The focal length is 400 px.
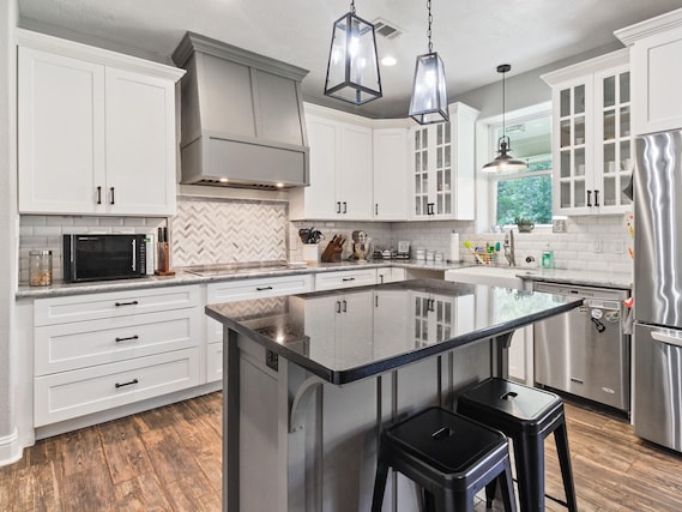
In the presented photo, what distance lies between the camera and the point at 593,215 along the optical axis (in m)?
3.11

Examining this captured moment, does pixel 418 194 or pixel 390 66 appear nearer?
pixel 390 66

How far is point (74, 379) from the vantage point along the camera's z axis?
8.44 ft

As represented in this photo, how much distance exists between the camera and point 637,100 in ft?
7.66

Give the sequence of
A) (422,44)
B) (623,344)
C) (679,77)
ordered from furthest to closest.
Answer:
1. (422,44)
2. (623,344)
3. (679,77)

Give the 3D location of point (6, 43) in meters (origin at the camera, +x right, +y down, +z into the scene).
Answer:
(-1.83, -1.16, 2.26)

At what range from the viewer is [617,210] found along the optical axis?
290cm

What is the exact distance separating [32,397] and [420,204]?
11.9 ft

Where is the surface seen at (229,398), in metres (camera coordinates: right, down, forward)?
(-0.43, 0.55, 1.56)

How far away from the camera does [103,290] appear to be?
264cm

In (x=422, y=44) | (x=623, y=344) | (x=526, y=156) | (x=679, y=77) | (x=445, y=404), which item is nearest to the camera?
(x=445, y=404)

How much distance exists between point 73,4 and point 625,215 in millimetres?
4177

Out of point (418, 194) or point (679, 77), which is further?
point (418, 194)

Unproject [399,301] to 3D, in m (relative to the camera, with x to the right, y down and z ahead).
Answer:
(0.25, 0.19, 1.68)

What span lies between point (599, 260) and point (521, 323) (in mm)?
2453

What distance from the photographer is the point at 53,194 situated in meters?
2.68

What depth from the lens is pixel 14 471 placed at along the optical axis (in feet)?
7.16

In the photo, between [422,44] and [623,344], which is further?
[422,44]

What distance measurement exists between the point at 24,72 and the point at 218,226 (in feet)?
5.56

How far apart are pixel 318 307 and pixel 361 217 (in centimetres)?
297

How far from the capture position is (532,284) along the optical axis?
3.00m

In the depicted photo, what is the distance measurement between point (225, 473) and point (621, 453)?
2159 mm

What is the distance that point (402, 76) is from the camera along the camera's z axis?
383 centimetres
